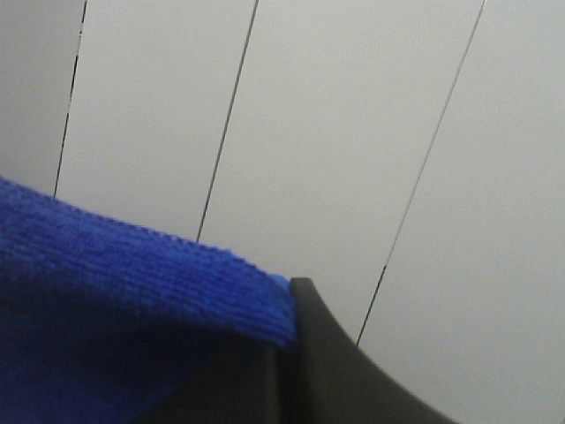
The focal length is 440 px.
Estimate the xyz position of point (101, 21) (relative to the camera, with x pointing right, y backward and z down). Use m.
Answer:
(-0.341, -0.838, -0.329)

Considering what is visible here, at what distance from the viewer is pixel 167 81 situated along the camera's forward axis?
850 millimetres

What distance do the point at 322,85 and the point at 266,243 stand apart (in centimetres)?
32.5

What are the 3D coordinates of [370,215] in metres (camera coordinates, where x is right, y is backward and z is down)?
(0.165, -0.832, 0.036)

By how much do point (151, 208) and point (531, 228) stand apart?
0.731 meters

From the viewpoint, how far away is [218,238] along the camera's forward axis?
90.5 cm

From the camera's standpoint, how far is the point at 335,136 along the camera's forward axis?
81.1 centimetres

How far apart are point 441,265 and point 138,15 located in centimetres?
73.4

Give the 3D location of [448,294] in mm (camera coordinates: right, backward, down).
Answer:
(316, -846, 186)

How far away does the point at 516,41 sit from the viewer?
737mm

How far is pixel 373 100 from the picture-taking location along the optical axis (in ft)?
2.575

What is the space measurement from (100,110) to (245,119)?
0.299 m

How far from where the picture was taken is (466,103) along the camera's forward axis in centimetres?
76.4

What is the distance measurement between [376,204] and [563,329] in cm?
42.3

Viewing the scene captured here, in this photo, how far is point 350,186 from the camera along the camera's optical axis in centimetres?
82.6

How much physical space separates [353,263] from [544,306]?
35.8cm

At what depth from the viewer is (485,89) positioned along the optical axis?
0.757 metres

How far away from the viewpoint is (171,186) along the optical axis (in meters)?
0.903
